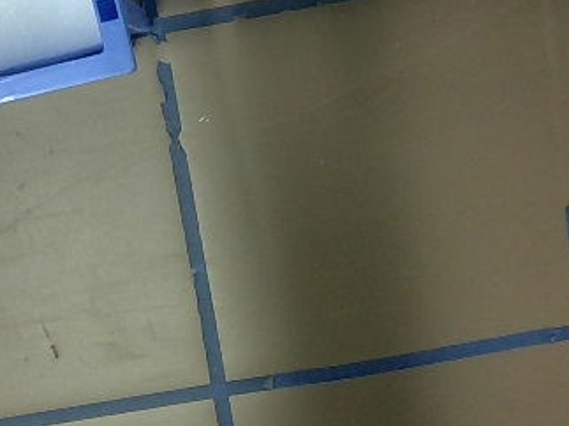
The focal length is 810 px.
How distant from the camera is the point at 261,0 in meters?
0.49

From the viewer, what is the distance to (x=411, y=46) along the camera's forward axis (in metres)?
0.51

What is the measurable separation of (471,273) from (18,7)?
0.33 meters

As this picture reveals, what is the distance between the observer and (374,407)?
555 mm

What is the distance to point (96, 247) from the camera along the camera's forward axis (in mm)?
520

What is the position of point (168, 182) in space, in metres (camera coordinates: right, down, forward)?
(-0.074, -0.020, 0.514)

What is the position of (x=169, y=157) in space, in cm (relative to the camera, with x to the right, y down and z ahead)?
(-7.3, -3.5, 51.1)

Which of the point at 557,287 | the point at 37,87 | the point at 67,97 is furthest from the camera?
the point at 557,287

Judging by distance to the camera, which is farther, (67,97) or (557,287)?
(557,287)

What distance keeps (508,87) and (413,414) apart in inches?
8.75

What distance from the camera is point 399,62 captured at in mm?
509

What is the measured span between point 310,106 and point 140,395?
0.729 ft

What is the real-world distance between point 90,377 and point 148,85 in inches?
7.81

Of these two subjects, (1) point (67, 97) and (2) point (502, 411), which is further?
(2) point (502, 411)

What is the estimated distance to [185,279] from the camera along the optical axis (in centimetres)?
52.9

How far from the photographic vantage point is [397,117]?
51.6 cm

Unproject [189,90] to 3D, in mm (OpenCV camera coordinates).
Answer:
(-59, -77, 504)

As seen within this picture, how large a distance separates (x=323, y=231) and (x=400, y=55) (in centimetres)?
12.0

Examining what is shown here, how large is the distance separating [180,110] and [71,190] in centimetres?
8.8

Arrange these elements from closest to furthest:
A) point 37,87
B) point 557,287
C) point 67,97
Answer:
point 37,87 < point 67,97 < point 557,287

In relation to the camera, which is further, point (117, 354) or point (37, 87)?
point (117, 354)

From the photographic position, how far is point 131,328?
533 millimetres

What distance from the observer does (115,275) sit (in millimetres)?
525
